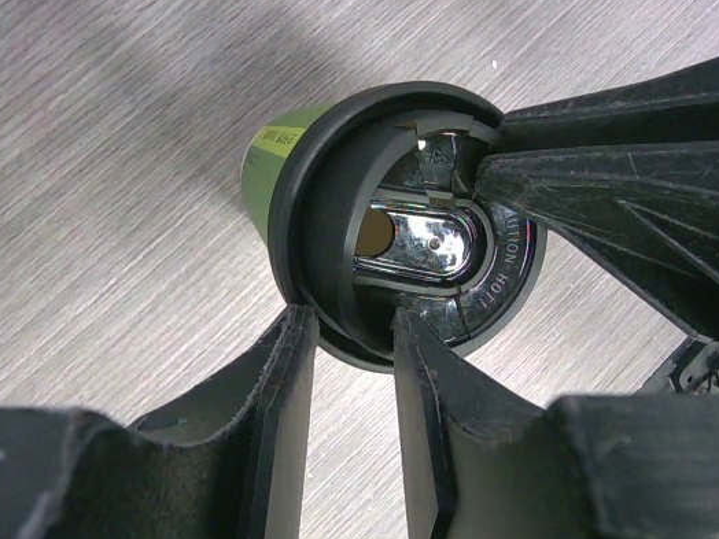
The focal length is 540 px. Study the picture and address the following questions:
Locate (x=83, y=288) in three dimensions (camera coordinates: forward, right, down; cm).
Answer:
(23.1, -11.8, 0.8)

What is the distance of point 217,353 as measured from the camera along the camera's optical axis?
0.266 meters

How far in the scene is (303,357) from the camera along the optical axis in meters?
0.126

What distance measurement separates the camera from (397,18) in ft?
0.823

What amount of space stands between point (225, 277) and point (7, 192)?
0.094 meters

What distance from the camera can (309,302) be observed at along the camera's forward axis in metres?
0.151

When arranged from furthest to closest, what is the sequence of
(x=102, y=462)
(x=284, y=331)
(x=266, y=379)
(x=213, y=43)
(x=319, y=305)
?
(x=213, y=43) → (x=319, y=305) → (x=284, y=331) → (x=266, y=379) → (x=102, y=462)

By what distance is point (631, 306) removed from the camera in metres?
0.390

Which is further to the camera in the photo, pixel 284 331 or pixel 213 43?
pixel 213 43

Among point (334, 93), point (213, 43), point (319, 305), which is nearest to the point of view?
point (319, 305)

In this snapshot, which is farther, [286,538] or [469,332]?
[469,332]

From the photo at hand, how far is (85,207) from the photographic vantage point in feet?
0.726

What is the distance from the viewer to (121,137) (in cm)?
21.8

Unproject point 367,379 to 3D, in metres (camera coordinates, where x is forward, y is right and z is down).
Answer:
(0.309, 0.004, 0.062)

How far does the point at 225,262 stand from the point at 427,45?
14.4 centimetres

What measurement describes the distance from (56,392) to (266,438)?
203mm

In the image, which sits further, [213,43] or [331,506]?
[331,506]

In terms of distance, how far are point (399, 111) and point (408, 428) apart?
0.275 ft

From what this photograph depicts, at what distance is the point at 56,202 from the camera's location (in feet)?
0.709

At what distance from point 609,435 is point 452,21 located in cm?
26.7

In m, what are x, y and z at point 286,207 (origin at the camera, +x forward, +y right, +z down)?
(0.143, -0.019, -0.016)

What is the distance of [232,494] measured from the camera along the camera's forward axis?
0.193 feet
